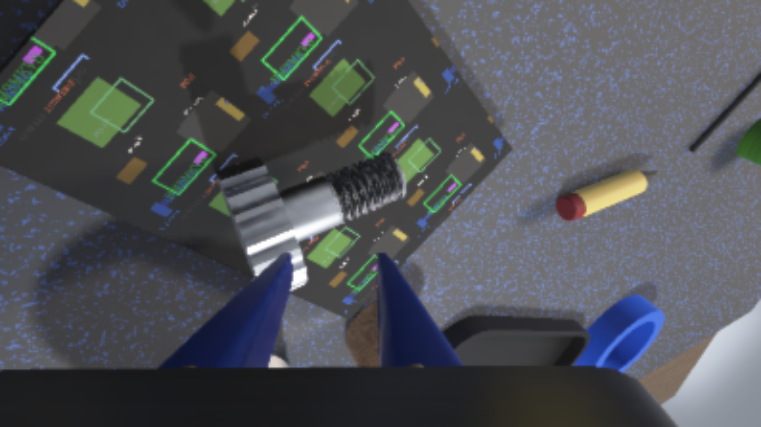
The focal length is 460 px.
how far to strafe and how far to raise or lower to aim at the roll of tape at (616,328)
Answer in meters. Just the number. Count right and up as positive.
[0.248, -0.197]
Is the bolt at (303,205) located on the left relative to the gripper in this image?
yes
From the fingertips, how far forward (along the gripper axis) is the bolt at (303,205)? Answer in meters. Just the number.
0.025
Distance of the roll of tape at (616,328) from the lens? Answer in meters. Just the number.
0.443
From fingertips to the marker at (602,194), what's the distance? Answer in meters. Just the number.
0.239
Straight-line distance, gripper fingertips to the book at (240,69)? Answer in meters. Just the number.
0.073
